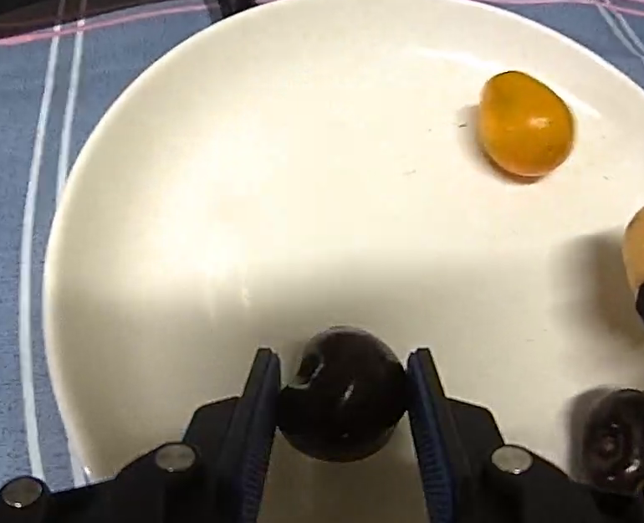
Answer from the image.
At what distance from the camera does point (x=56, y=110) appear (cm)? Its depth is about 19.6 centimetres.
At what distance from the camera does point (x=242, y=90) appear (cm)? Its depth is about 18.4 centimetres.
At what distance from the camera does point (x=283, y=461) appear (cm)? Its depth is about 13.6 centimetres.
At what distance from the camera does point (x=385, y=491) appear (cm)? Its depth is about 13.6 centimetres.
